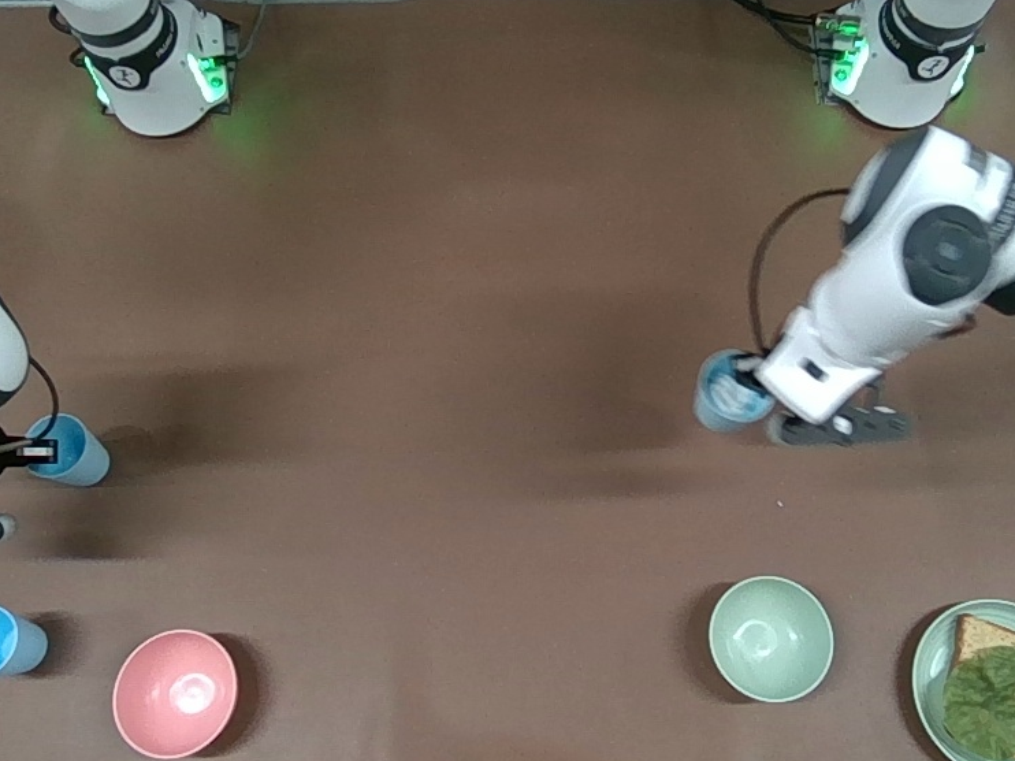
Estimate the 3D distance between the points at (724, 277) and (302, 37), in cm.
71.4
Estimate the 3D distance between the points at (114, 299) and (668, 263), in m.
0.736
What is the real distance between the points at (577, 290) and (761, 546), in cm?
39.9
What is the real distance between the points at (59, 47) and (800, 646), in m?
1.315
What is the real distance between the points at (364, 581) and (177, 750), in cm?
26.6
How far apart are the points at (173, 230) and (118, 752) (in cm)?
66.4
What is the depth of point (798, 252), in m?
1.194
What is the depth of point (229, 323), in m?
1.182
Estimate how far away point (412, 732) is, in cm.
99.2
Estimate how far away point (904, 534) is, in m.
1.060
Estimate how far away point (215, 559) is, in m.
1.070
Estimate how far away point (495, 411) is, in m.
1.125
